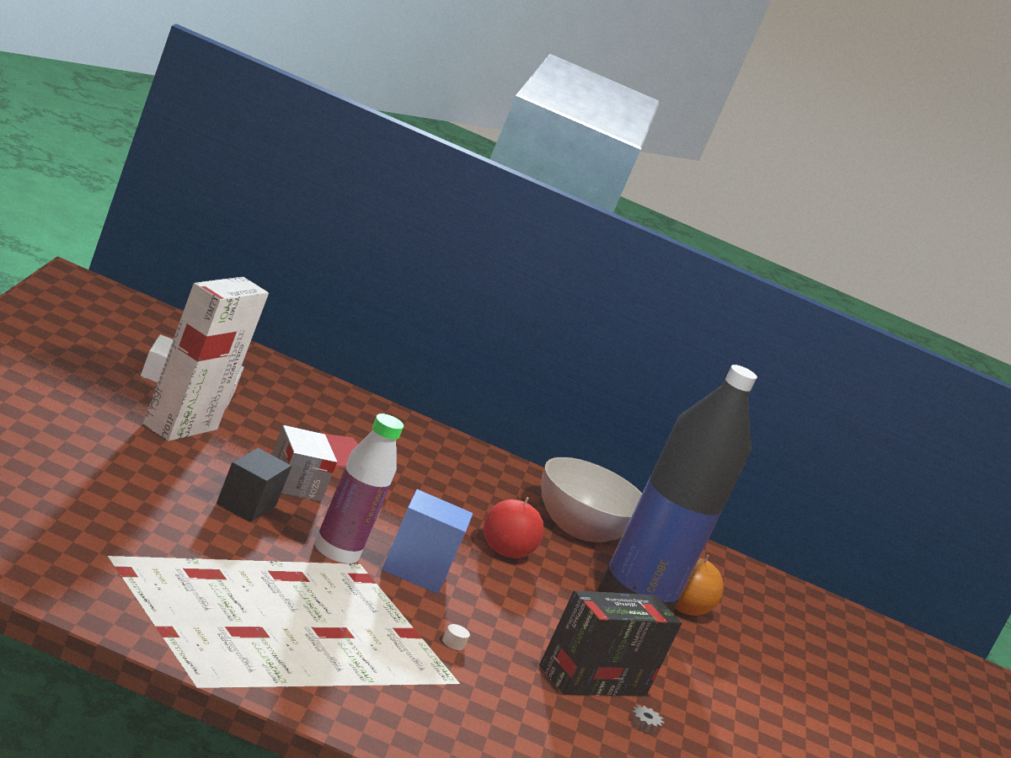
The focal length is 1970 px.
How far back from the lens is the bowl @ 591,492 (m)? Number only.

2.43

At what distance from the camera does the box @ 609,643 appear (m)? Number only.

1.99

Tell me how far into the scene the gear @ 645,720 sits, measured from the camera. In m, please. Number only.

1.99

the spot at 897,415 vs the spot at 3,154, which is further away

spot at 3,154

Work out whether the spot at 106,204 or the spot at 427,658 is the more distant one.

spot at 106,204

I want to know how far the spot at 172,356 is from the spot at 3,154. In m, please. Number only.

2.75

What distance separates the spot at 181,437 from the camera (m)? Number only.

2.19

